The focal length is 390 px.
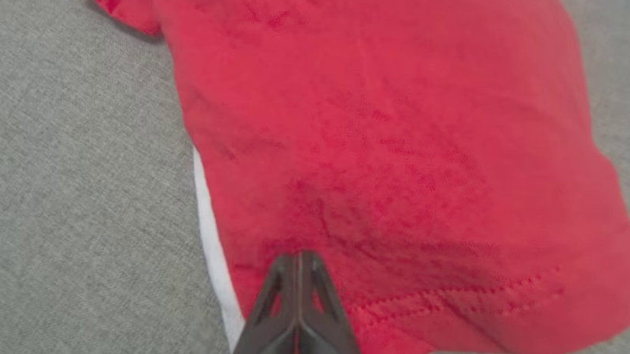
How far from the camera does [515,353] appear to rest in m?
0.09

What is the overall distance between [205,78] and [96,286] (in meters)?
0.07

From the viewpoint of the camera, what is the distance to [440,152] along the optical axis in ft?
0.30

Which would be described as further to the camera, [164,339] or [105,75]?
[105,75]

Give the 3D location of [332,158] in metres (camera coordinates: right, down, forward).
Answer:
(0.004, -0.004, 0.094)

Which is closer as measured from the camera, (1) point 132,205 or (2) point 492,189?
(2) point 492,189

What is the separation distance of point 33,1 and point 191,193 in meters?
0.13

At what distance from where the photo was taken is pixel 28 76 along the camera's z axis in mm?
152

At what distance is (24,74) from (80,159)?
5.3 centimetres

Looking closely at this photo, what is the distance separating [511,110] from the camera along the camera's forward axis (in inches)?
3.58

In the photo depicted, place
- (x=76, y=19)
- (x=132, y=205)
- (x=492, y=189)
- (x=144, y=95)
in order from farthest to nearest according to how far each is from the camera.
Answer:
(x=76, y=19), (x=144, y=95), (x=132, y=205), (x=492, y=189)

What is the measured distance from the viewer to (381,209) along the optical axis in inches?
3.53

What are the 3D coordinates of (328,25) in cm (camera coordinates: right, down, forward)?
(0.3, -3.8, 10.5)

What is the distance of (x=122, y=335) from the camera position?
0.10 metres

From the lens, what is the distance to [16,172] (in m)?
0.13

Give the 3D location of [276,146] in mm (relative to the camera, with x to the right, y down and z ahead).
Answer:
(-10, -7, 96)

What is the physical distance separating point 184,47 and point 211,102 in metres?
0.02

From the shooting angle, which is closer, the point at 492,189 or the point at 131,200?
the point at 492,189

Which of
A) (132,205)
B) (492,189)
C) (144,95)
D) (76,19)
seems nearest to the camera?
(492,189)

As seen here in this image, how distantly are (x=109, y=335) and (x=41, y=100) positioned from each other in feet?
0.32

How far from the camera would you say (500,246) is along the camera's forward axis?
0.09 metres

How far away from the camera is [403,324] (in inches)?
3.82
